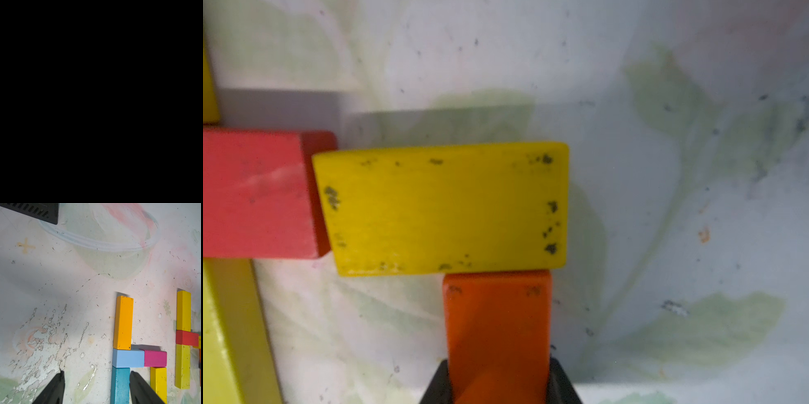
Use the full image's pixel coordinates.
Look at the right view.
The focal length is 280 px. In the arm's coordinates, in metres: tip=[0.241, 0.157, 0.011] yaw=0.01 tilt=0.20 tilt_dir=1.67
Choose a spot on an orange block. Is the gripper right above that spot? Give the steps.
Orange block: at (497, 319)
Going straight down, the gripper lands at: (491, 367)
Gap right in the image ≈ 0.001 m
Gap up in the image ≈ 0.028 m
Image right, in the arm's axes = (cos(yaw), sin(yaw)) = (cos(0.01), sin(0.01)) = (1.000, 0.010)
Image up, in the arm's axes = (-sin(yaw), cos(yaw)) = (-0.010, 1.000)
Move = gap right × image right + gap up × image up = 0.001 × (1.000, 0.010) + 0.028 × (-0.010, 1.000) = (0.001, 0.028) m
New position = tip + move = (0.241, 0.157) + (0.001, 0.028) = (0.242, 0.185) m
Distance to move = √(0.001² + 0.028²) = 0.028 m
Lined up (within 0.02 m)? 0.028 ≥ 0.02, so no
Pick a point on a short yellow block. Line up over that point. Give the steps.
Short yellow block: at (444, 208)
Going straight down, the gripper lands at: (491, 367)
Gap right in the image ≈ -0.012 m
Gap up in the image ≈ 0.056 m
Image right, in the arm's axes = (cos(yaw), sin(yaw)) = (cos(0.01), sin(0.01)) = (1.000, 0.010)
Image up, in the arm's axes = (-sin(yaw), cos(yaw)) = (-0.010, 1.000)
Move = gap right × image right + gap up × image up = -0.012 × (1.000, 0.010) + 0.056 × (-0.010, 1.000) = (-0.013, 0.056) m
New position = tip + move = (0.241, 0.157) + (-0.013, 0.056) = (0.228, 0.213) m
Distance to move = √((-0.013)² + 0.056²) = 0.057 m
Lined up already (within 0.02 m)? 0.057 ≥ 0.02, so no
